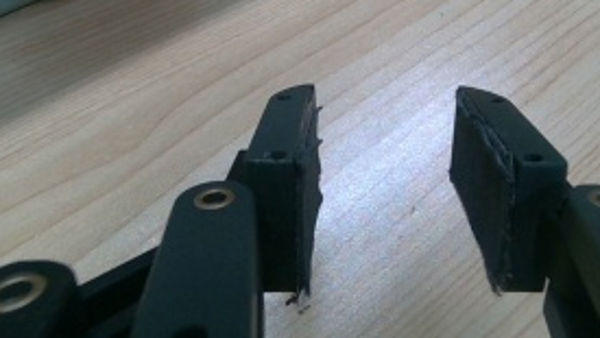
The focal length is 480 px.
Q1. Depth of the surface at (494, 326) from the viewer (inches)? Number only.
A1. 5.0

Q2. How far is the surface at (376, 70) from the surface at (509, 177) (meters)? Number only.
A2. 0.096

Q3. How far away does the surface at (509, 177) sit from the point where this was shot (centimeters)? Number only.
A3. 7.7

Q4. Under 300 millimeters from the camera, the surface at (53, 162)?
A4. yes

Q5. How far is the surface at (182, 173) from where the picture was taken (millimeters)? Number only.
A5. 149

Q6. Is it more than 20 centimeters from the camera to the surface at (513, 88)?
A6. no

